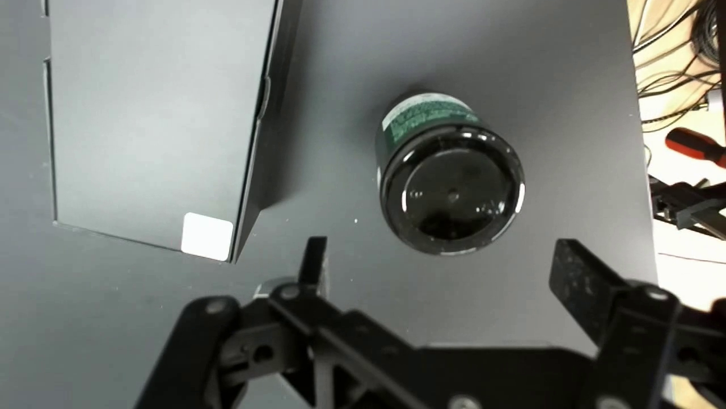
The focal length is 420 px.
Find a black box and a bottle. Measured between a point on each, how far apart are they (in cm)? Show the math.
Black box: pixel (153, 114), depth ≈ 20.4 cm
Bottle: pixel (453, 192), depth ≈ 19.1 cm
Offset in the image plane ≈ 14.9 cm
Depth offset = 20.4 - 19.1 = 1.3 cm
Distance = √(offset in the image plane² + depth offset²) = √(14.9² + 1.3²) = 15.0 cm
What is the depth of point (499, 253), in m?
0.334
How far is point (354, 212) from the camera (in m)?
0.317
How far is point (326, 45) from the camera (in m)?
0.265
